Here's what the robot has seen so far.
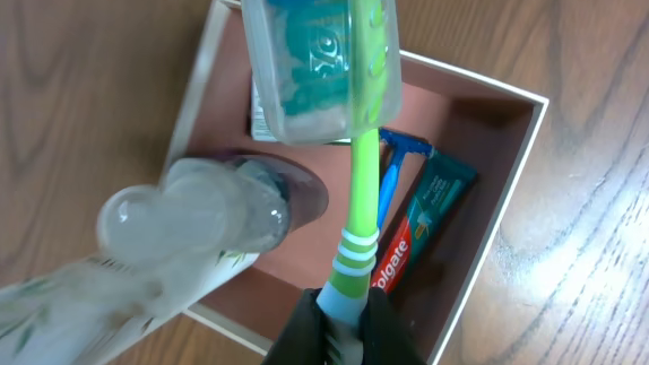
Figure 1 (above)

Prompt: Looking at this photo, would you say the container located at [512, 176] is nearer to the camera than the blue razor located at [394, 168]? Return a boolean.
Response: True

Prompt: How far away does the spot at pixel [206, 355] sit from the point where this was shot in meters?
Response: 0.341m

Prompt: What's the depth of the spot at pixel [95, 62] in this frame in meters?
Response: 0.346m

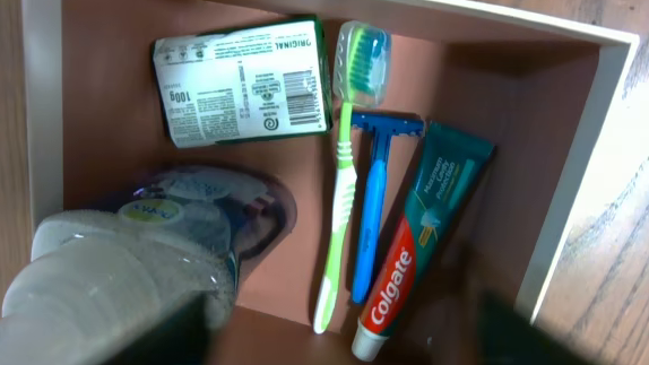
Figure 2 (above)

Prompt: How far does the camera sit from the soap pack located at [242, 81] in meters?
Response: 0.183m

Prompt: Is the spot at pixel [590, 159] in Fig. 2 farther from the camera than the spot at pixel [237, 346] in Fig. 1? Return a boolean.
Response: False

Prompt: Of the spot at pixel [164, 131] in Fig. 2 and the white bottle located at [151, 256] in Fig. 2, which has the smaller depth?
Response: The white bottle located at [151, 256] in Fig. 2

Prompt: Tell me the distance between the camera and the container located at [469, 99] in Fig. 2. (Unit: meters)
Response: 0.189m

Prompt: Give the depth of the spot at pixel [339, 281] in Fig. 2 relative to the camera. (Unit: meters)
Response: 0.231m

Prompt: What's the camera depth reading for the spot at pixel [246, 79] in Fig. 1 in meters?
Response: 0.268m

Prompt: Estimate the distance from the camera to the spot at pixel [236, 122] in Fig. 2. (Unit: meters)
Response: 0.190m

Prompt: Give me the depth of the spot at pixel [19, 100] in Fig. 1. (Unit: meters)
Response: 0.373m

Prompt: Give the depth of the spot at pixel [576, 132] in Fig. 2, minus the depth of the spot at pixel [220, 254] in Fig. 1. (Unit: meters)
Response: -0.106m

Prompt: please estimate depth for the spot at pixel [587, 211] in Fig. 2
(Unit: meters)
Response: 0.193m

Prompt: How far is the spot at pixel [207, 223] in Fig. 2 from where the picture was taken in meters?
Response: 0.153m

